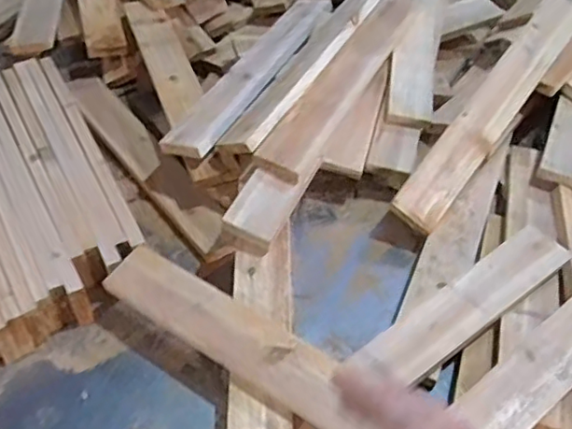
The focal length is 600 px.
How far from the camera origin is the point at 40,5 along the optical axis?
3.931 feet

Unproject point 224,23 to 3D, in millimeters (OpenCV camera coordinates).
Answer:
(-131, -405, 1289)

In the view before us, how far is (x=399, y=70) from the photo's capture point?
3.417ft

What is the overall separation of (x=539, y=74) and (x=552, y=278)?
0.40 meters

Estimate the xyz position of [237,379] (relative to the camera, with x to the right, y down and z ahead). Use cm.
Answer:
(-5.4, 18.4, 66.6)

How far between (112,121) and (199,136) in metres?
0.24

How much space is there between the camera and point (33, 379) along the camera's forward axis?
0.71 m

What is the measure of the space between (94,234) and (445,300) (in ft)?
1.50

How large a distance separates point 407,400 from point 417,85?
641mm

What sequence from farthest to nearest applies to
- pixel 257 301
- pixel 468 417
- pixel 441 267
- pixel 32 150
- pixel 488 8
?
pixel 488 8
pixel 32 150
pixel 441 267
pixel 257 301
pixel 468 417

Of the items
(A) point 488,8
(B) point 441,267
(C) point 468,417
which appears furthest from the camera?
(A) point 488,8

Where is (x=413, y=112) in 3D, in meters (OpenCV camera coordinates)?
(0.208, -0.165, 0.981)

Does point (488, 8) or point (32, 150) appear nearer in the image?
point (32, 150)

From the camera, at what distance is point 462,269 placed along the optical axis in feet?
2.75

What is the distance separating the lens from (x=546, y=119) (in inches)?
41.85

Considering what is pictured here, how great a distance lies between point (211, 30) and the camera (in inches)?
50.51

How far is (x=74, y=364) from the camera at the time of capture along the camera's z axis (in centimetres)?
72.1

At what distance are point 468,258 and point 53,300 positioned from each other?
1.828 ft

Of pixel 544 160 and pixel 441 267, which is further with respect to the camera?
pixel 544 160

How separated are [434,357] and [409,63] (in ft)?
1.83

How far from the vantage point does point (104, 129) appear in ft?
3.35

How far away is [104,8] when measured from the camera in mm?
1187

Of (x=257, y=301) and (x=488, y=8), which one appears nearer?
(x=257, y=301)
